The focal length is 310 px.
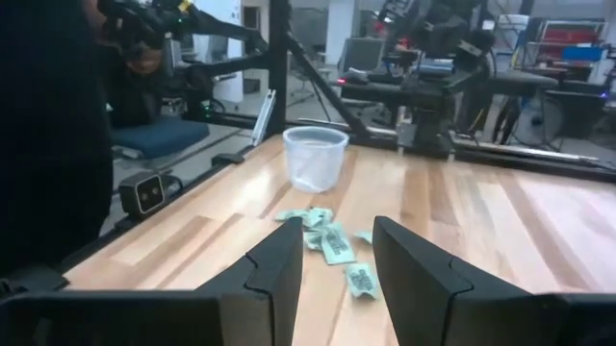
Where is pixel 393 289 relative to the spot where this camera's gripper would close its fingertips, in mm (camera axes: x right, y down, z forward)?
(13, 14, -21)

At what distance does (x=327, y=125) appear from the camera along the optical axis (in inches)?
30.79

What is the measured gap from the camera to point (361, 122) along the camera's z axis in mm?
731

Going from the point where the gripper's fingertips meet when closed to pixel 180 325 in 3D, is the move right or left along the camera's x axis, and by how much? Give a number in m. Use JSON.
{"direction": "left", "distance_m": 0.026}

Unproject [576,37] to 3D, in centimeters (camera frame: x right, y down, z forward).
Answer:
(267.8, -139.2, 310.0)

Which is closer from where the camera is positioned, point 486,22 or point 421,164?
point 486,22

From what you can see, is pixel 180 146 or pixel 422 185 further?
pixel 180 146

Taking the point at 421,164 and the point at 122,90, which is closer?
the point at 421,164

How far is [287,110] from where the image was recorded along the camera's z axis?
781mm

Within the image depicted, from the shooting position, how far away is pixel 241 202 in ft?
1.50

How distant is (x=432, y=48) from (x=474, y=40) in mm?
63

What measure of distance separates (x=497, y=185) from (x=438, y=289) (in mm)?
594

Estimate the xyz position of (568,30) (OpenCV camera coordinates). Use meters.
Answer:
(2.602, -1.460, 3.101)

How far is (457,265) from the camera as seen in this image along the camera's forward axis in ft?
0.23

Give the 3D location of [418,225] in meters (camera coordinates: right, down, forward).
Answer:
(0.150, 0.069, 0.427)

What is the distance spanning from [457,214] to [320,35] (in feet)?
11.06

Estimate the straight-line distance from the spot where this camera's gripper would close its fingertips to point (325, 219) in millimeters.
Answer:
312

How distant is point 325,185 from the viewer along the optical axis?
0.50 m

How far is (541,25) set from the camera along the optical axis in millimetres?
3145

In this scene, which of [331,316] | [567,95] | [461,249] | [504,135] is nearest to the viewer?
[331,316]

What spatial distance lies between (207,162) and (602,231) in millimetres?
643

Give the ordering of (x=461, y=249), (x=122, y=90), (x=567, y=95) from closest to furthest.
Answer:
(x=461, y=249)
(x=122, y=90)
(x=567, y=95)

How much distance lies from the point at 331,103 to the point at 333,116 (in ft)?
0.16

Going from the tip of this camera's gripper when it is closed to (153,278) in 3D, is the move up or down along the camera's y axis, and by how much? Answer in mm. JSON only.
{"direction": "down", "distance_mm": 84}

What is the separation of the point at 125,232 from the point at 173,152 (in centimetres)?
126.3

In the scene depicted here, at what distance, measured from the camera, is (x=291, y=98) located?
2.510 feet

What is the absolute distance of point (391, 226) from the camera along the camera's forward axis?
0.318 ft
